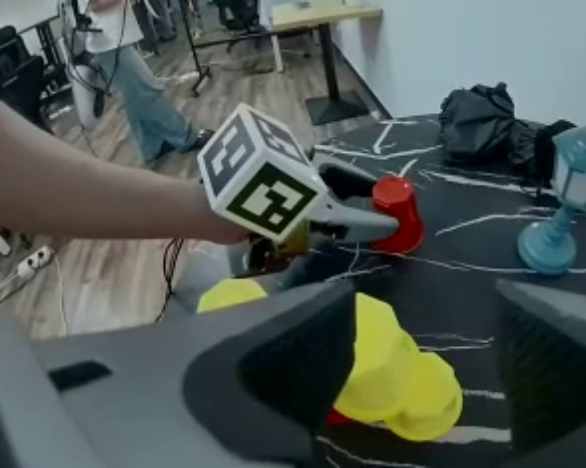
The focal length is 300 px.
What's the distance from my viewpoint to the surface at 307,271? No need to be exact. Spell it out.
Thirty-nine centimetres
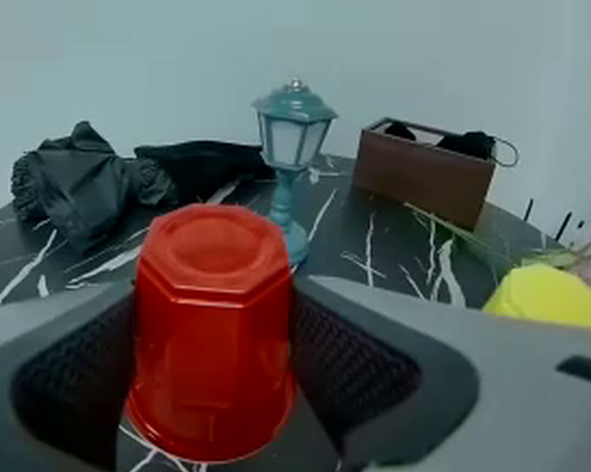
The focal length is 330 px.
What's the distance from my viewpoint to the blue lantern at 291,126? No need to be exact. Spell it out.
Twenty-eight centimetres
